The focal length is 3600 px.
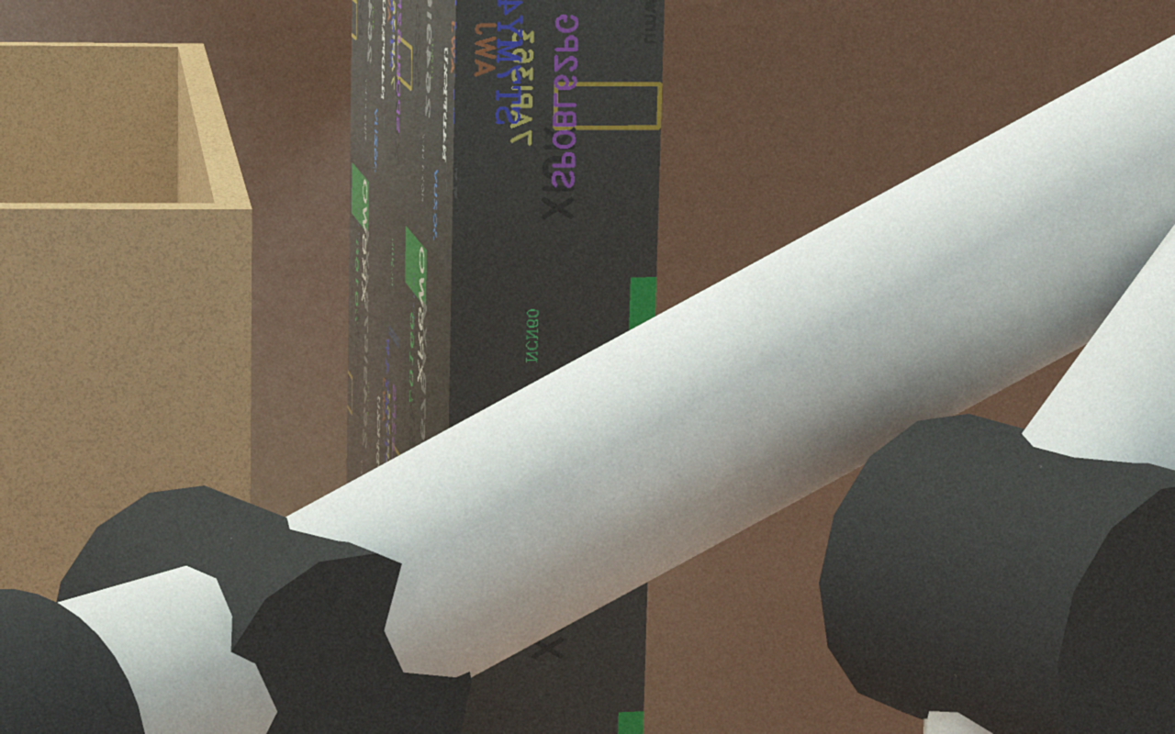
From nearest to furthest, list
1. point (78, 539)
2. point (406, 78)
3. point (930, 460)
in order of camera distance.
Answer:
point (930, 460) → point (78, 539) → point (406, 78)

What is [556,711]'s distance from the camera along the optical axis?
88.9 centimetres

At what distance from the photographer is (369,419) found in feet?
3.318

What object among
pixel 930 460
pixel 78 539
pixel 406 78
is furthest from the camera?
pixel 406 78

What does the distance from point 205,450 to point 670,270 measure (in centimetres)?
118.2

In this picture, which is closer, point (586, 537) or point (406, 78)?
point (586, 537)

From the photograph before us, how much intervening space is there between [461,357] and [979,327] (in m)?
0.229

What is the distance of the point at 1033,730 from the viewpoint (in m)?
0.611

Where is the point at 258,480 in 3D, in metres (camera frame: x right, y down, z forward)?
(-0.133, 0.046, 1.462)

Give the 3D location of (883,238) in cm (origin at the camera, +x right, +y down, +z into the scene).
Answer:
(5.5, -2.4, 66.5)

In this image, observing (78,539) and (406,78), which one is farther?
(406,78)

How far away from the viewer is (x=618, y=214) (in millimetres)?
866

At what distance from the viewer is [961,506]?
0.625 meters

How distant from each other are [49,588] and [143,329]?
6.1 centimetres

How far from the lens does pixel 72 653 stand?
0.599 meters

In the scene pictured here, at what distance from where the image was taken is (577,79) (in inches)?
33.76

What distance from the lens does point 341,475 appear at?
58.01 inches

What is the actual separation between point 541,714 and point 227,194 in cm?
17.0

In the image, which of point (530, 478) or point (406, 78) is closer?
point (530, 478)

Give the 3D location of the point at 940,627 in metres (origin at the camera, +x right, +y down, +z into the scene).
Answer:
(0.061, 0.045, 0.620)

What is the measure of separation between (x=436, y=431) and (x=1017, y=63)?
6.839 feet

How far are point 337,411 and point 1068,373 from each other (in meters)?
0.964

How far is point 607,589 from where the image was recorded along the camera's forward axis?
0.671 meters
